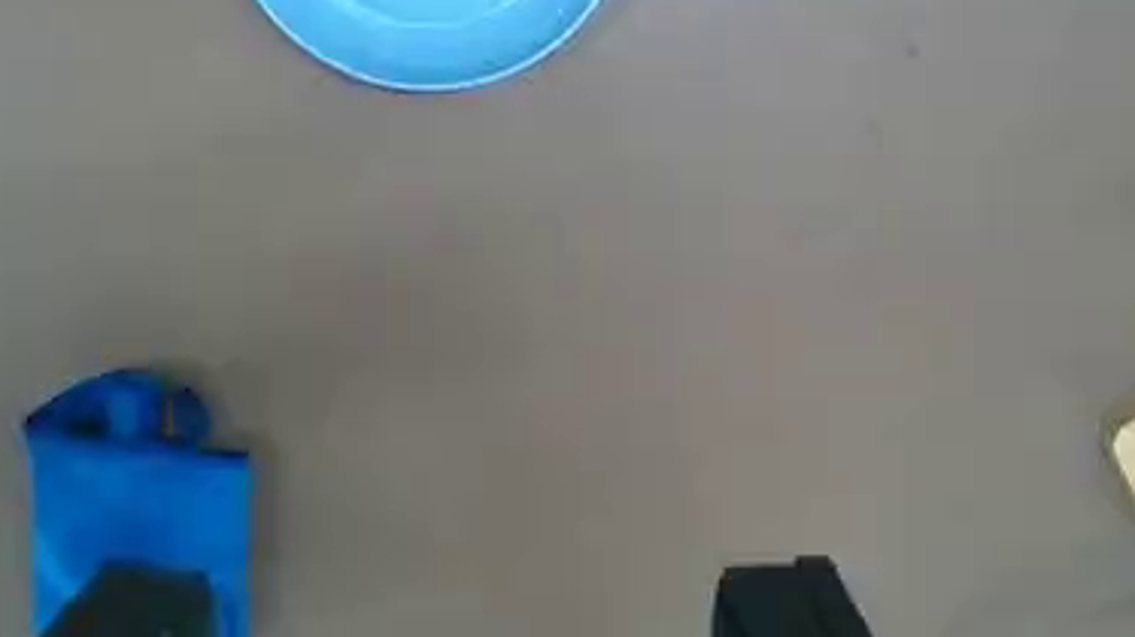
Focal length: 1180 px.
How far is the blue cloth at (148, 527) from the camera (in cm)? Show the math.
True size ≈ 10.8 cm
Edges: (31, 527), (253, 527)
Size in pixels = 253 − 31 = 222 px
Distance = focal length × true size ÷ size in pixels = 1180 × 10.8 ÷ 222 = 57.4 cm
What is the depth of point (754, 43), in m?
0.592
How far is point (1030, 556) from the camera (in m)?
0.652
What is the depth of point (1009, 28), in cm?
59.5
